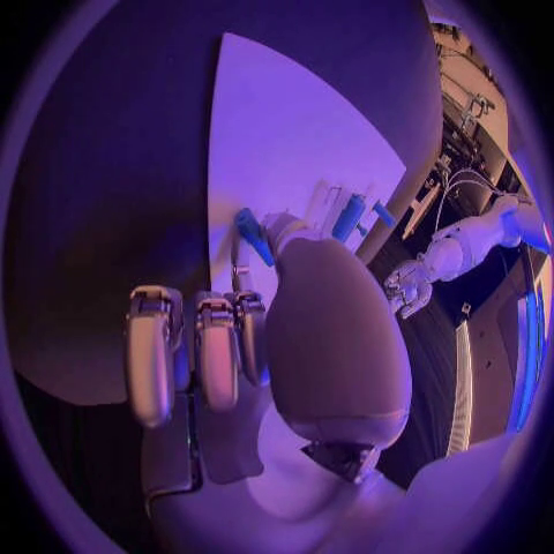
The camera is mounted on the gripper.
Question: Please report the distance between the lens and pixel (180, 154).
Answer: Close to 2.8 inches.

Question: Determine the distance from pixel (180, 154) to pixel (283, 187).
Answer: About 3.3 inches, straight-line.

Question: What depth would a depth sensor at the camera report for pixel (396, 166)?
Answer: Maybe 8.4 inches.

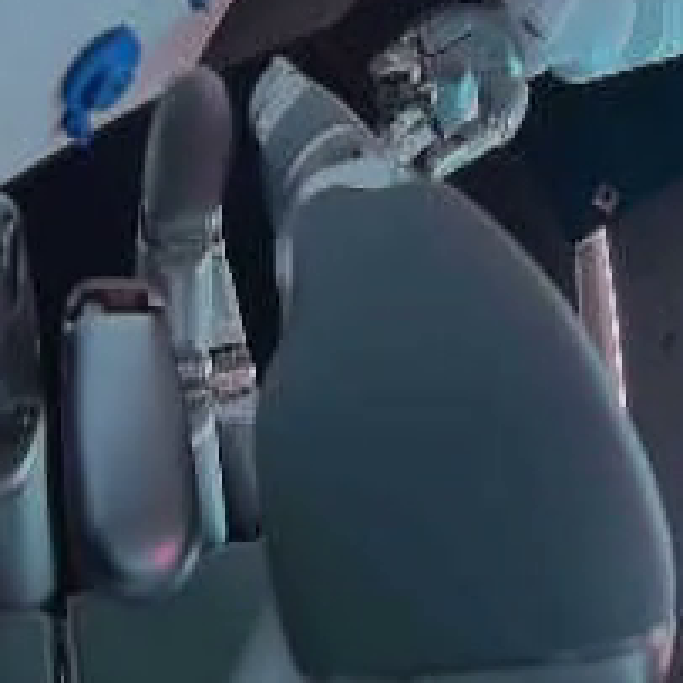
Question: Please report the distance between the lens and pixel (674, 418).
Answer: Close to 70.3 inches.

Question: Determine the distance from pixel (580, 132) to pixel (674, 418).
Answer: About 60.8 inches, straight-line.

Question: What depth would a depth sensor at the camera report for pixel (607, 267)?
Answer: Maybe 103.2 inches.

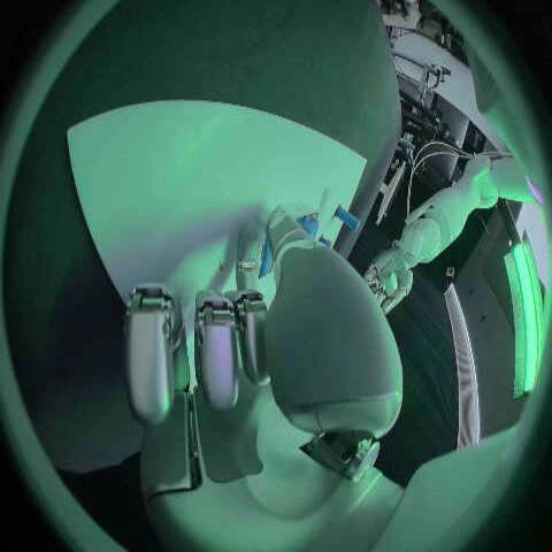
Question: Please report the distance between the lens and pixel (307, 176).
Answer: Close to 6.1 inches.

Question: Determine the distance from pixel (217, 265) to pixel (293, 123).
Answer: About 4.6 inches, straight-line.

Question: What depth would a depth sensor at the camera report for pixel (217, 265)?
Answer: Maybe 5.1 inches.

